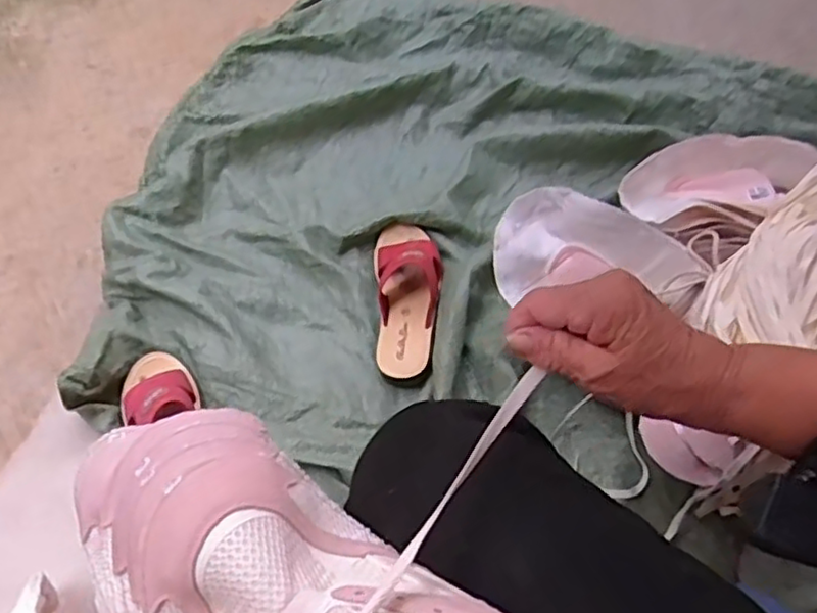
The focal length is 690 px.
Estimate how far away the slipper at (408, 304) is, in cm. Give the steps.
Edge pixels: (407, 225), (407, 385)
Actual size parallel to the image plane ≈ 20.2 cm
Apparent size = 385 - 225 = 160 px
Distance from the camera = focal length × actual size / apparent size = 690 × 20.2 / 160 = 87.1 cm
